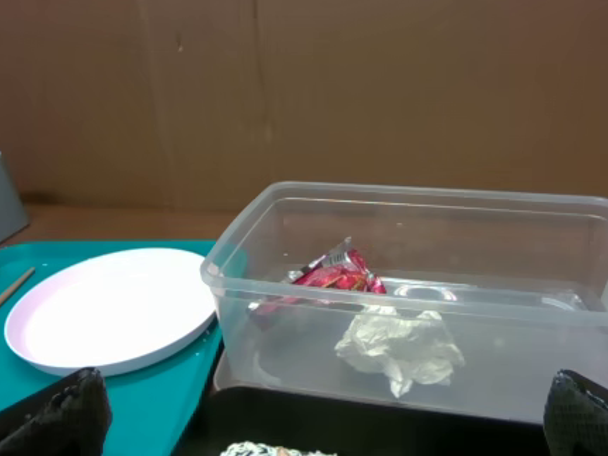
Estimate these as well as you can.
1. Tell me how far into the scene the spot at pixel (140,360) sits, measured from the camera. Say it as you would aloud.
Fourteen inches
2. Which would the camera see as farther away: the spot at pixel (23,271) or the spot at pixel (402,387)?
The spot at pixel (23,271)
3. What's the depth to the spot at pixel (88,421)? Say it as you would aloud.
Four inches
